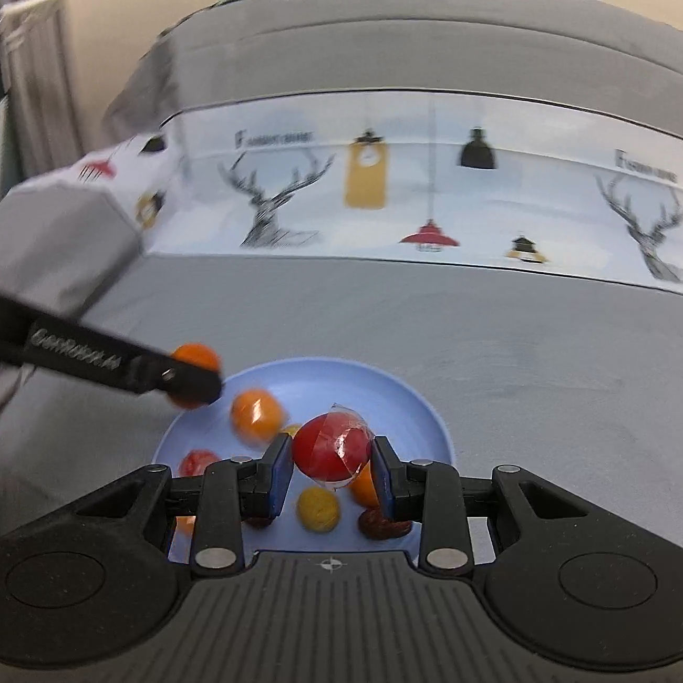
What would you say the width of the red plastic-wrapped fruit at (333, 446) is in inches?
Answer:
roughly 1.1 inches
